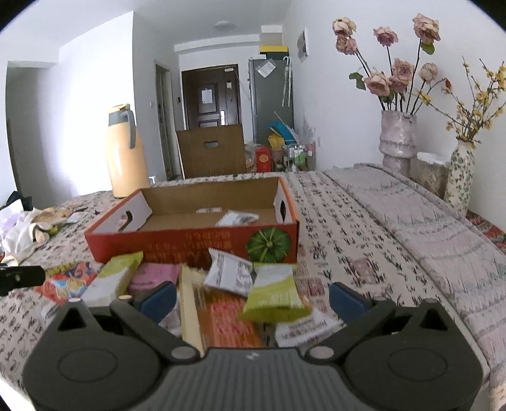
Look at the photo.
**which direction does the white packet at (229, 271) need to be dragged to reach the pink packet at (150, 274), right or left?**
left

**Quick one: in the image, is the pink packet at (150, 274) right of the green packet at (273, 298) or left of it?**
left

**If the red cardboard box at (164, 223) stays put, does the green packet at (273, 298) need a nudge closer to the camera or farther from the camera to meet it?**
farther

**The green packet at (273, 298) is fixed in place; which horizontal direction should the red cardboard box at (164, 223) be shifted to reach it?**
right

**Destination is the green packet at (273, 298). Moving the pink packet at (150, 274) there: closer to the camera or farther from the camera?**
closer

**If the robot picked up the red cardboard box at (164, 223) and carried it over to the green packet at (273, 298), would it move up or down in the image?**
down

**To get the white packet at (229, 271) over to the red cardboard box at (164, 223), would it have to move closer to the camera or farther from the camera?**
farther

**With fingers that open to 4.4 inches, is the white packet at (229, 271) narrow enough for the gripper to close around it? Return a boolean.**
True

